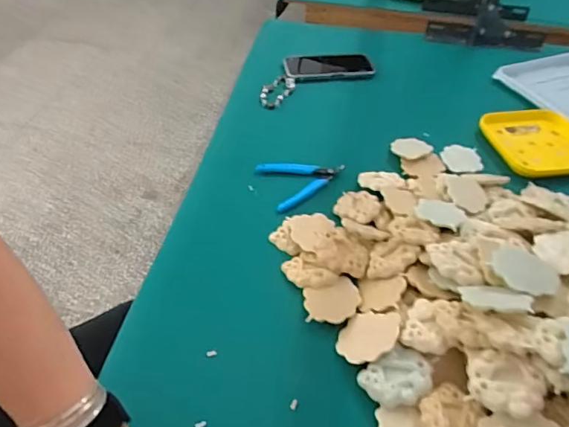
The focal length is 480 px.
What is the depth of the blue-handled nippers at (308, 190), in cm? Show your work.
Opposite edges: (254, 170), (342, 170)
True span across the line of sight ≈ 12.5 cm
Span in the image = 342 − 254 = 88 px
Depth = focal length × true span / span in the image = 480 × 12.5 / 88 = 68.2 cm
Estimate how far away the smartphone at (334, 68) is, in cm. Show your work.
Opposite edges: (283, 70), (373, 66)
True span across the line of sight ≈ 17.7 cm
Span in the image = √((373 − 283)² + (70 − 66)²) = 90 px
Depth = focal length × true span / span in the image = 480 × 17.7 / 90 = 94.4 cm
